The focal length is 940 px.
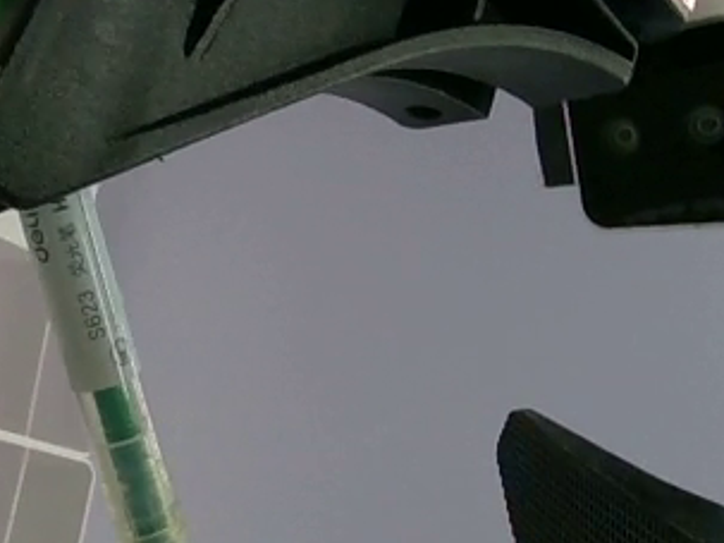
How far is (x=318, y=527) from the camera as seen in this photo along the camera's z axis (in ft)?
2.467

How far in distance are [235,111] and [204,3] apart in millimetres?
15

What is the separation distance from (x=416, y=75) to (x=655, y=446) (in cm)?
65.1

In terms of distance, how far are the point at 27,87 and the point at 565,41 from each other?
0.300 feet

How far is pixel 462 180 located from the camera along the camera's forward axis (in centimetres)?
86.6

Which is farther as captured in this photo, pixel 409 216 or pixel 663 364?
pixel 409 216

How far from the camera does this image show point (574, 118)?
0.217 meters

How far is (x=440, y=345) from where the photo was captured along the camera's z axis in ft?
2.649

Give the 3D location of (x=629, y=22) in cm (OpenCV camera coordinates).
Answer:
(4.7, -4.4, 17.5)

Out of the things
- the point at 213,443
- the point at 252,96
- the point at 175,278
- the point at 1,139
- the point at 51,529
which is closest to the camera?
the point at 1,139

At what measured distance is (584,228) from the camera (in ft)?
2.764

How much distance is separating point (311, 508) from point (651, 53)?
61.0cm

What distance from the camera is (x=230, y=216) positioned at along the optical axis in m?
0.864

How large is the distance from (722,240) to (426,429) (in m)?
0.296

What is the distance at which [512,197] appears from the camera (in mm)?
857

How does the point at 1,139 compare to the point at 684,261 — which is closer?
the point at 1,139

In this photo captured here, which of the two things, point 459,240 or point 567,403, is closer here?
point 567,403

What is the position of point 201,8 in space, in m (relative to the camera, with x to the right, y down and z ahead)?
(-0.021, -0.035, 0.125)

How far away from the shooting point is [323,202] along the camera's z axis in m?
0.865

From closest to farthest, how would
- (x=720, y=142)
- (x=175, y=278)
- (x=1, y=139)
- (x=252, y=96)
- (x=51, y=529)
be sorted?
(x=1, y=139) < (x=252, y=96) < (x=720, y=142) < (x=51, y=529) < (x=175, y=278)

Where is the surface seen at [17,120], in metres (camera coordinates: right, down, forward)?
(-0.041, -0.018, 0.108)

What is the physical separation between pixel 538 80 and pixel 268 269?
2.212 ft

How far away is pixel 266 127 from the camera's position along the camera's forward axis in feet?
2.947
